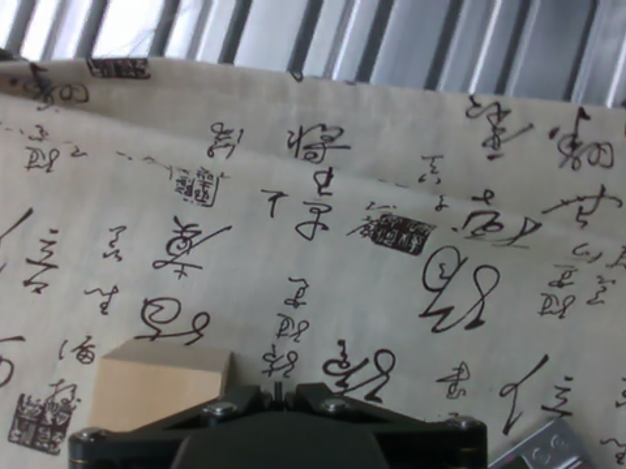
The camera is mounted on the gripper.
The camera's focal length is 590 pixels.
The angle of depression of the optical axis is 86°.
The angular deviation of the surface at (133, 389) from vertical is 88°.
